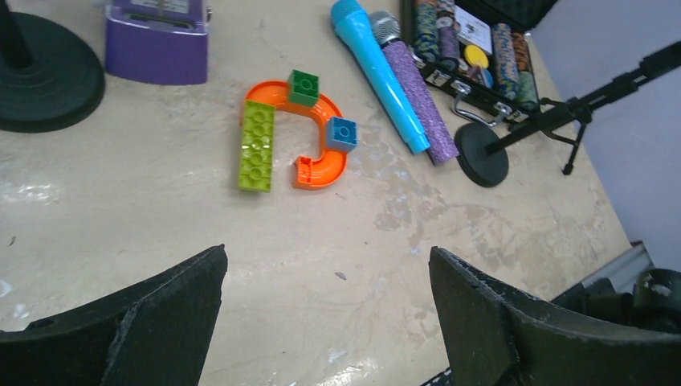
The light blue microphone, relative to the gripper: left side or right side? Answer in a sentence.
The light blue microphone is positioned to the gripper's right.
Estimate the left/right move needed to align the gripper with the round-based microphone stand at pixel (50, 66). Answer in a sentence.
The lateral shift required before the jaws line up with the round-based microphone stand at pixel (50, 66) is 243 millimeters to the left.
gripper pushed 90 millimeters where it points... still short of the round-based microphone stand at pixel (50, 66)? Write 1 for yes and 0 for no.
1
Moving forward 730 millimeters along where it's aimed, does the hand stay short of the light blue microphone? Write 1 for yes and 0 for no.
0
